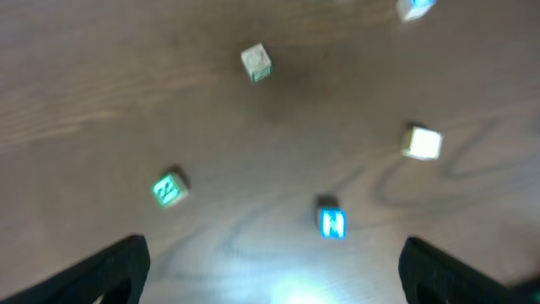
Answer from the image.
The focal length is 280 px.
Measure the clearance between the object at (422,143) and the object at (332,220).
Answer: 11.1 centimeters
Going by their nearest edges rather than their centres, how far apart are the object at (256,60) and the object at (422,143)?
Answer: 19.3 centimeters
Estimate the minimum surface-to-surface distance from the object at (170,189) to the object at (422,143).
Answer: 28.0 centimeters
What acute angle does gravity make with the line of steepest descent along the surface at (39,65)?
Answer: 90 deg
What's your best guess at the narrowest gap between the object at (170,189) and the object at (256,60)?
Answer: 15.6 centimeters
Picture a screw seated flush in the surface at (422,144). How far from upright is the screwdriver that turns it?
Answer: 1 deg
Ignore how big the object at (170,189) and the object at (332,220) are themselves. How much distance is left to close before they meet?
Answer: 16.5 centimeters
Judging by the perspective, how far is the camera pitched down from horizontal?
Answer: 84 deg
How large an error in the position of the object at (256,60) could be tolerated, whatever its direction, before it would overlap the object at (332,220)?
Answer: 18.4 centimeters
